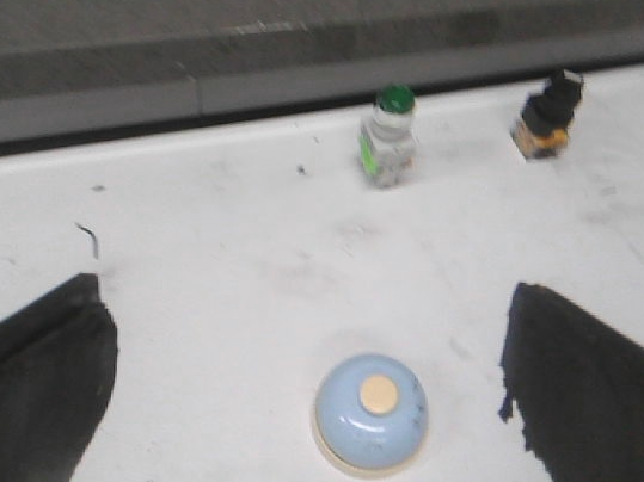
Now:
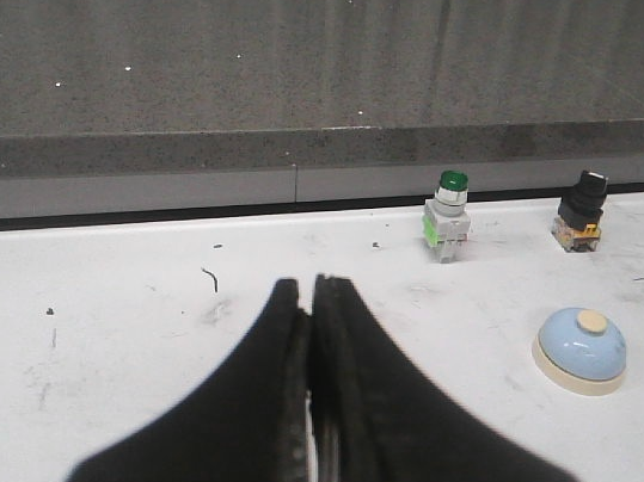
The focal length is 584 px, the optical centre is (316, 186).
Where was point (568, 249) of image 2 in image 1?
[528, 157]
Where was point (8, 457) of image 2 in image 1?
out of view
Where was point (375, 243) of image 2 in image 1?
[301, 168]
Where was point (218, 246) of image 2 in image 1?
[98, 188]
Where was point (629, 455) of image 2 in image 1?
hidden
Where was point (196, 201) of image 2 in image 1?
[70, 126]
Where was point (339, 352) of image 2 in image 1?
on the gripper
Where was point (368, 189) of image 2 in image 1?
[292, 94]
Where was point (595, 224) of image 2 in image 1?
[563, 130]
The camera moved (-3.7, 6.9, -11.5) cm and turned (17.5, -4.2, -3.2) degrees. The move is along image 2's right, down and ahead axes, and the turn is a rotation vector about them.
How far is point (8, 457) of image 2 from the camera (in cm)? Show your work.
Same point in image 1: out of view, so can't triangulate
Depth ≈ 35.1 cm
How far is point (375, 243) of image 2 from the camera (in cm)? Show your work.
Same point in image 1: (301, 168)
Lens distortion: small
Without the rotation = (301, 168) rotated by (-17.5, 4.2, 3.2) degrees = (340, 351)
Shift in y = 351 - 243 = 108 px
Pixels from centre = 351 - 186 = 165 px
Depth = (focal length * move down - pixels from centre * move ahead) / shift = (584 * 6.9 - 165 * (-11.5)) / 108 = (4029.6 - (-1897.5)) / 108 = 5927.1 / 108 = 54.9 cm
